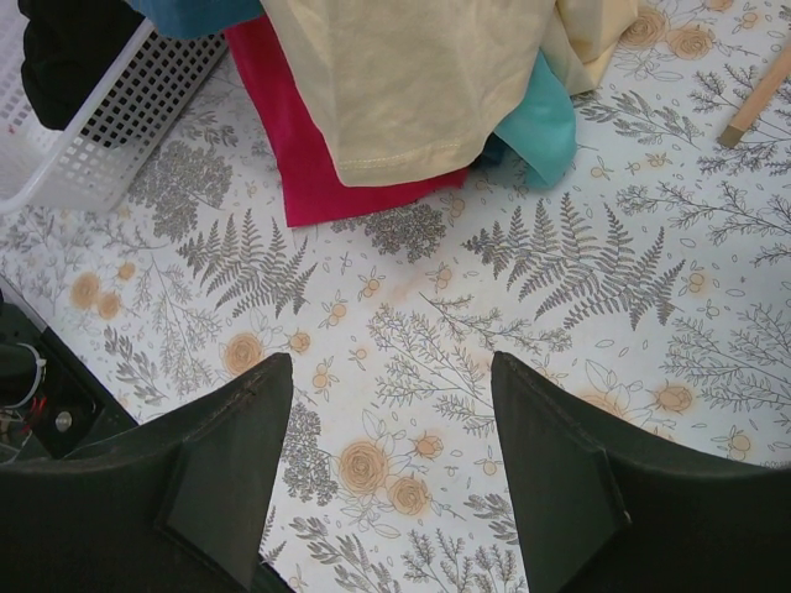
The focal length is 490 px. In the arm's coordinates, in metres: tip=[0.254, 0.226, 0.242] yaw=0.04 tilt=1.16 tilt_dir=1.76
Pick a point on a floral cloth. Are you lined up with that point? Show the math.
Floral cloth: pixel (635, 281)
Spot straight below the gripper: (491, 404)
Error right in the image ≈ 0.106 m
Error up in the image ≈ 0.085 m
Image right, in the arm's axes = (cos(yaw), sin(yaw)) = (cos(0.04), sin(0.04)) = (0.999, 0.040)
Image up, in the arm's axes = (-sin(yaw), cos(yaw)) = (-0.040, 0.999)
Move = error right × image right + error up × image up = 0.106 × (0.999, 0.040) + 0.085 × (-0.040, 0.999) = (0.102, 0.089) m
Goal = tip + move = (0.254, 0.226) + (0.102, 0.089) = (0.356, 0.315) m
Distance to move = √(0.102² + 0.089²) = 0.135 m
Lined up (within 0.02 m)? 0.135 ≥ 0.02, so no
